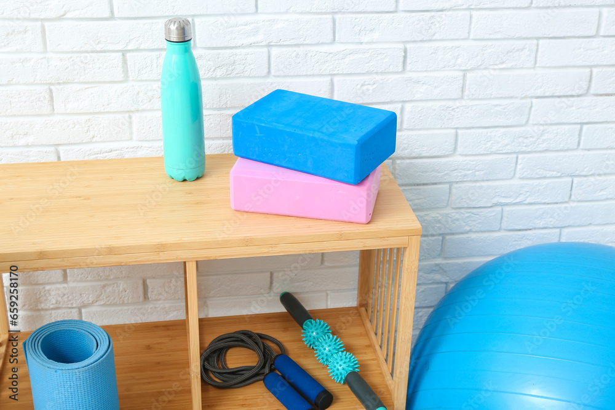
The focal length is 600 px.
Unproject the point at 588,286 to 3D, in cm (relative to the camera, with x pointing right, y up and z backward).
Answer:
(53, -15, -113)

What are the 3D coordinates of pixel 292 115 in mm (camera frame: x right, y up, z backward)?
(-28, 165, -1104)

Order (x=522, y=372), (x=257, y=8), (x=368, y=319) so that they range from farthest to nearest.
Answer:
1. (x=368, y=319)
2. (x=257, y=8)
3. (x=522, y=372)

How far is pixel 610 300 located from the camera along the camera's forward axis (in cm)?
110

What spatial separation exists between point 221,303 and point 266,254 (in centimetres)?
55

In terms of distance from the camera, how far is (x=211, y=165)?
4.24 feet

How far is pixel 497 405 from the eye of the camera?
1.04m

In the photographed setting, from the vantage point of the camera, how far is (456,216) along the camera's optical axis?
158 centimetres

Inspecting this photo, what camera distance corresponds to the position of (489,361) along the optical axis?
3.56ft

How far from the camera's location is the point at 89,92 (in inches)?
51.4

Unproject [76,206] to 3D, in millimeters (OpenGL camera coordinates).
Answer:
(-431, -2, -1112)

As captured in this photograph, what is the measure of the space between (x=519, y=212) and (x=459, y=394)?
26.3 inches

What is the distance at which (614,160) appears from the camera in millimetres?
1585

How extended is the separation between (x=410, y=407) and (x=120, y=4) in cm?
104

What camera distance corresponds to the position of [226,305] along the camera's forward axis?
156 centimetres

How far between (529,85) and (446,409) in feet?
2.67

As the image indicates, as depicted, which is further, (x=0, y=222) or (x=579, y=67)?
(x=579, y=67)

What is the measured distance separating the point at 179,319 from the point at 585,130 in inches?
45.7

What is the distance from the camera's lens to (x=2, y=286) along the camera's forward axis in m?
1.31

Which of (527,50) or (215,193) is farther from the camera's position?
(527,50)

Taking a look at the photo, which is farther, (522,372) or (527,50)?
(527,50)

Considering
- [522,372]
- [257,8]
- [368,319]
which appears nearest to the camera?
[522,372]

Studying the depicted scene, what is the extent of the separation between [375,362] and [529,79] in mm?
781
